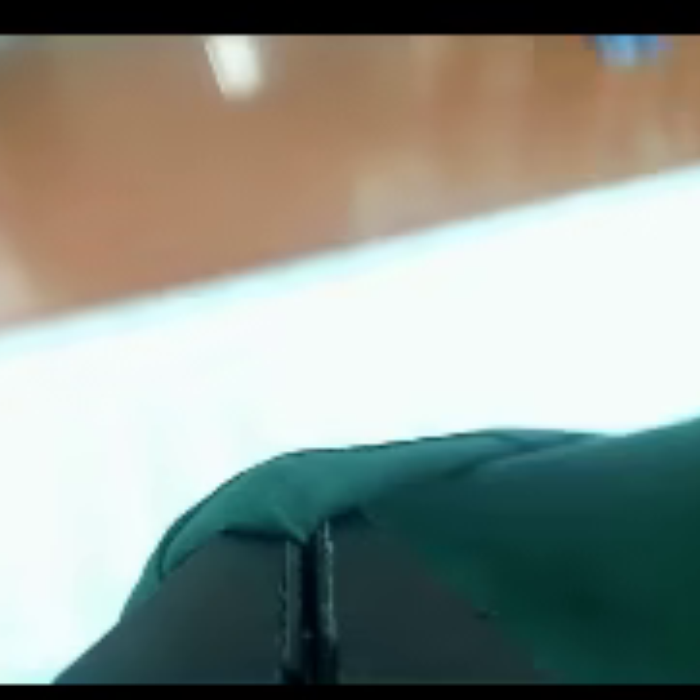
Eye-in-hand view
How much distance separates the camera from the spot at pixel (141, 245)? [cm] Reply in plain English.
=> The z-distance from the camera to the spot at pixel (141, 245) is 98.3 cm.
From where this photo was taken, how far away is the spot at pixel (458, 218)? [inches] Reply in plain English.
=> The spot at pixel (458, 218) has a depth from the camera of 39.3 in.
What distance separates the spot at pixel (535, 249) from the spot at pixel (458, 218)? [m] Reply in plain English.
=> The Euclidean distance from the spot at pixel (535, 249) to the spot at pixel (458, 218) measures 0.090 m.
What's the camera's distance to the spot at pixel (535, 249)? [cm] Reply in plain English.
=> The spot at pixel (535, 249) is at a depth of 97.0 cm.
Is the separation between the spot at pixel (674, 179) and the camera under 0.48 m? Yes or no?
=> no
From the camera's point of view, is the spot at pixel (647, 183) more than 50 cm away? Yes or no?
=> yes
